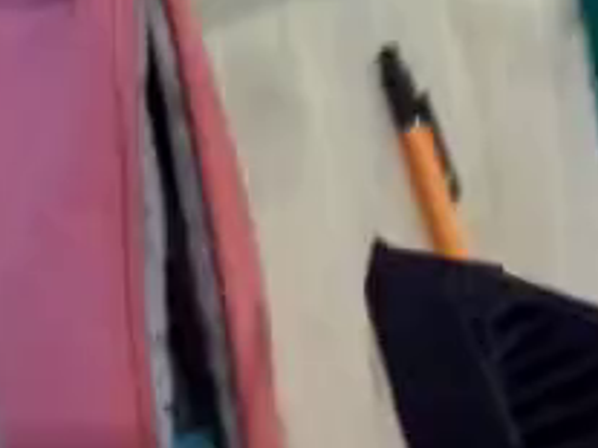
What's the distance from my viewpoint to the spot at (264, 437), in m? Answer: 0.304 m
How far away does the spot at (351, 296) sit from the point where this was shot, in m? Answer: 0.400 m
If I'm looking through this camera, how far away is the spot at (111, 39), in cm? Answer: 27.1 cm
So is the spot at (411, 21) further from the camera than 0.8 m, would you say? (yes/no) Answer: no
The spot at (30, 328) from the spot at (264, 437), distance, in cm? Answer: 7.3 cm
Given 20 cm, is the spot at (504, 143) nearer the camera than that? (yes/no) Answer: no
